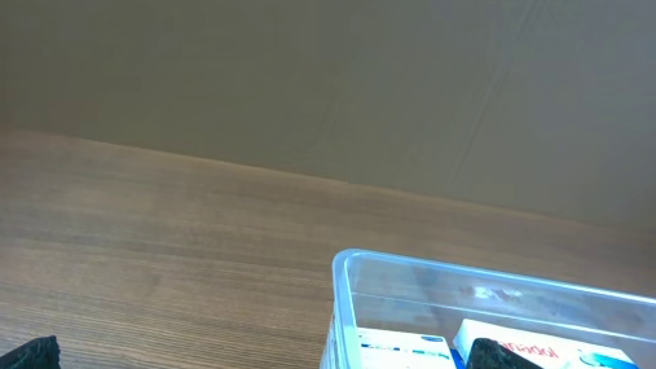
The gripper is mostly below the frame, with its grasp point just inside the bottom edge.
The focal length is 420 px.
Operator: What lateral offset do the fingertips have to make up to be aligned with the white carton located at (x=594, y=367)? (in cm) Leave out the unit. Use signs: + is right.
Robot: 21.8
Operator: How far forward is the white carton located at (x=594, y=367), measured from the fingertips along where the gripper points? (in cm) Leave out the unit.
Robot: 13.2
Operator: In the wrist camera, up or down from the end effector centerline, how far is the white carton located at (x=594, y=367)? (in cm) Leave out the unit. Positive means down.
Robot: 14.3
